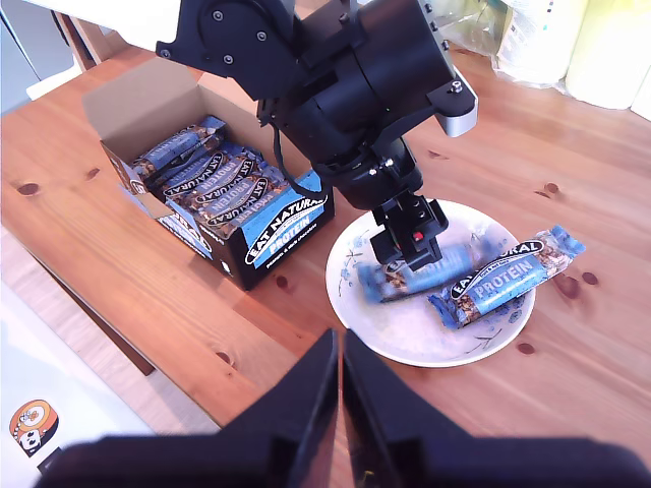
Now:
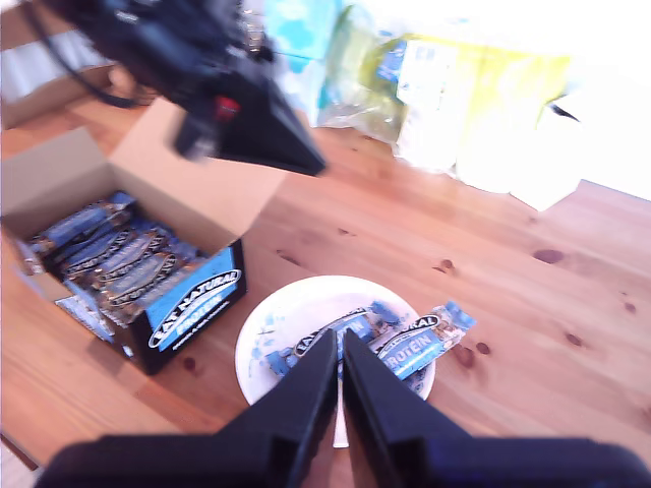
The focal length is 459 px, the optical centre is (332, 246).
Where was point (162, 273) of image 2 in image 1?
[253, 196]
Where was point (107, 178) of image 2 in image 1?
[197, 102]
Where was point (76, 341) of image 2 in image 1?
[179, 257]
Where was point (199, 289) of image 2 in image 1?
[290, 209]
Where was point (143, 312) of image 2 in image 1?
[239, 231]
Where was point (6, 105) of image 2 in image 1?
[103, 37]
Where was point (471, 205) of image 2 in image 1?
[582, 123]
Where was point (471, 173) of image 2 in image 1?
[584, 87]
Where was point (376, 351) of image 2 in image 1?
[469, 277]
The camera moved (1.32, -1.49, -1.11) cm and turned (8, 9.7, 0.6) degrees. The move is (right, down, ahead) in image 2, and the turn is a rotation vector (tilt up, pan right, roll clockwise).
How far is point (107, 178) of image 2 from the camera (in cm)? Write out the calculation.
Same point in image 1: (197, 102)
Lens distortion: small
Without the rotation = (197, 102) rotated by (-8, -9.7, -0.6) degrees = (112, 165)
Disparity in y = 165 - 178 = -13 px
Pixels from centre = 165 - 246 = -81 px
Depth = (focal length × move down - pixels from centre × move ahead) / disparity = (459 × (-1.49) - (-81) × (-1.11)) / (-13) = (-683.91 - 89.91) / (-13) = -773.82 / (-13) = 59.5 cm
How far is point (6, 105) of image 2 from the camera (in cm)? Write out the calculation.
Same point in image 1: (103, 37)
Lens distortion: small
Without the rotation = (103, 37) rotated by (-8, -9.7, -0.6) degrees = (10, 96)
Disparity in y = 96 - 105 = -9 px, too small to triangulate
Depth ≈ 81.0 cm
